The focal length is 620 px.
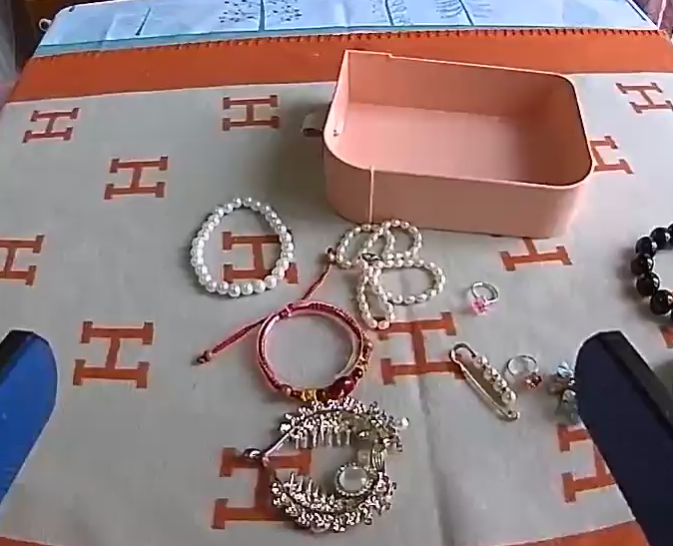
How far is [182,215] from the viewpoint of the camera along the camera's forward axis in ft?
1.332

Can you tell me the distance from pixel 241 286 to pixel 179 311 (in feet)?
0.132

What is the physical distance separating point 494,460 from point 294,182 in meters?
0.231

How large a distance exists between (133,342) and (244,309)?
68 mm

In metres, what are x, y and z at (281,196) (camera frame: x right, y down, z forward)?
(-0.038, -0.052, 0.415)

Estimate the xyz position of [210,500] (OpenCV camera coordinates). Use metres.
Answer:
(-0.061, 0.115, 0.288)

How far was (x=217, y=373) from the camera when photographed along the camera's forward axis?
332 millimetres

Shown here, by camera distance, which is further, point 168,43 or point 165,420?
point 168,43

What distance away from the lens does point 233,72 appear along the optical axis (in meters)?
0.510

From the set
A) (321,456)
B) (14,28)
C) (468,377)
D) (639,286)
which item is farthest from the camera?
(14,28)

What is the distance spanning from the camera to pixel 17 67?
4.419 ft

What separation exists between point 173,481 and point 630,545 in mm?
231

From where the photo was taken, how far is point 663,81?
1.634 ft

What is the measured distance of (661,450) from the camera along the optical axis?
0.273 ft

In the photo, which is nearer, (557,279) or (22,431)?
(22,431)

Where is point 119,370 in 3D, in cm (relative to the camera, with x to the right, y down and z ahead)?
(-12.1, 5.9, 33.1)

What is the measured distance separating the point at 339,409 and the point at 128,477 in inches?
4.54

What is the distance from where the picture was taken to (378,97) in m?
0.466

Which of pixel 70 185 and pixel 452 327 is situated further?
pixel 70 185

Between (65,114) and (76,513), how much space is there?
0.343m

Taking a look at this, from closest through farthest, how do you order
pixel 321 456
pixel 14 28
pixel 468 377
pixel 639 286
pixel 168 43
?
pixel 321 456 → pixel 468 377 → pixel 639 286 → pixel 168 43 → pixel 14 28

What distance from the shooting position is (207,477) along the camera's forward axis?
0.295 meters

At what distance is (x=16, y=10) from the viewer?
1.246 metres
